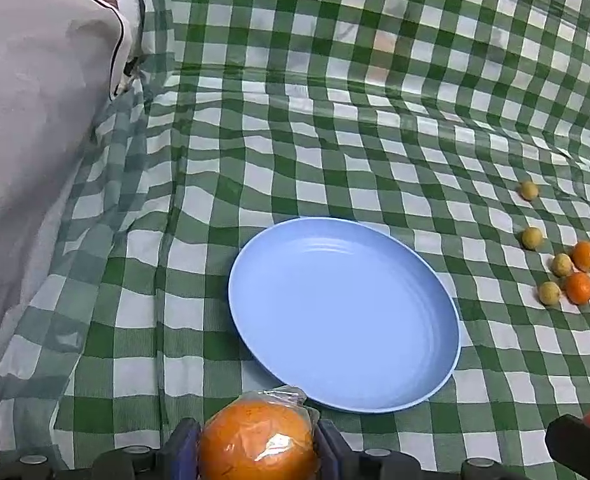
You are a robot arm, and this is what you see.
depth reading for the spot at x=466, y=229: 521 millimeters
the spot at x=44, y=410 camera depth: 224 millimeters
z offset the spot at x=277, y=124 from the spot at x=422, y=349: 200 millimeters
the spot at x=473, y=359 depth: 389 millimeters
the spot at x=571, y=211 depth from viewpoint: 609 millimeters
